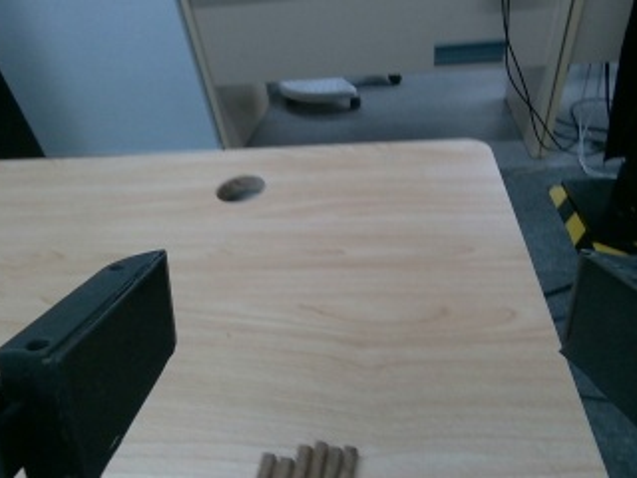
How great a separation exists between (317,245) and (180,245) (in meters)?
0.120

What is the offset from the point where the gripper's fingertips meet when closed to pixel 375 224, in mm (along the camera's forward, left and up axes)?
(251, -36, 19)

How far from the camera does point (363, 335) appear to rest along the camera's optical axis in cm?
27.4

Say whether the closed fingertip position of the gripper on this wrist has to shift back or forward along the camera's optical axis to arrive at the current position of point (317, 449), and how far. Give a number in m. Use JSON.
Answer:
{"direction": "forward", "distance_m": 0.104}

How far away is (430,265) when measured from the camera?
0.315 metres

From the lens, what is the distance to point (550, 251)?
1151mm

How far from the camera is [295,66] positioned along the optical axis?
147.0 centimetres

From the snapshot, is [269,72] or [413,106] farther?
[413,106]

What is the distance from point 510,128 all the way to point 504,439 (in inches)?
67.89

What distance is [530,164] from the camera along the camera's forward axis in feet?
4.884

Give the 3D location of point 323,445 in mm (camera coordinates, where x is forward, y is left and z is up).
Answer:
(218, -3, -104)

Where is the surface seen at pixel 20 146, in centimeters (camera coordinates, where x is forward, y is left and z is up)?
(150.3, 102.4, 31.9)

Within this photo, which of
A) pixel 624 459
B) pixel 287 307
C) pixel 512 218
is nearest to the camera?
pixel 287 307

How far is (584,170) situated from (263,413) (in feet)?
5.025

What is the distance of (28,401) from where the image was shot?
0.058m

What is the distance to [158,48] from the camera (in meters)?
1.481

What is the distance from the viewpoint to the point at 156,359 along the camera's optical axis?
8.3 cm

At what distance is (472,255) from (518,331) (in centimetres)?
7.2

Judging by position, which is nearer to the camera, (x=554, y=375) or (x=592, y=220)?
(x=554, y=375)

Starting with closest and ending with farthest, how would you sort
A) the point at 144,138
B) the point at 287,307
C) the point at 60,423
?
the point at 60,423 < the point at 287,307 < the point at 144,138

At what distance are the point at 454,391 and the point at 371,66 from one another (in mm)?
1362

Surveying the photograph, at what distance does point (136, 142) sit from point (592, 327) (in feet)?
6.214

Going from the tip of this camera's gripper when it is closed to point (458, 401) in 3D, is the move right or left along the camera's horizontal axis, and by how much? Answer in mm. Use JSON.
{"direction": "right", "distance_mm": 65}

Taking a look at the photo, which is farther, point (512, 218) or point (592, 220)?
point (592, 220)

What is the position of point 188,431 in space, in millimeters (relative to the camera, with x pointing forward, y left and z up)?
(240, 72, -106)

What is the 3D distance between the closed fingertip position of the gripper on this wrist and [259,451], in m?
0.159

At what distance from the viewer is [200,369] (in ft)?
0.889
